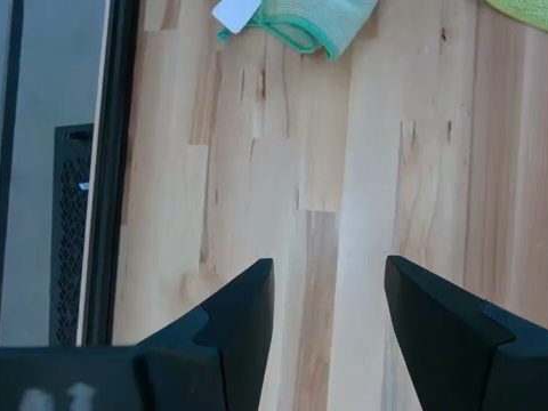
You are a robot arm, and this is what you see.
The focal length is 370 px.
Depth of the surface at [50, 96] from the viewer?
158.2 centimeters
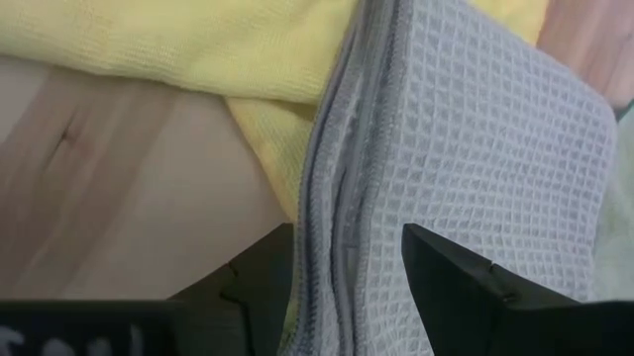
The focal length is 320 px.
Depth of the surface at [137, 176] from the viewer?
11.9 centimeters
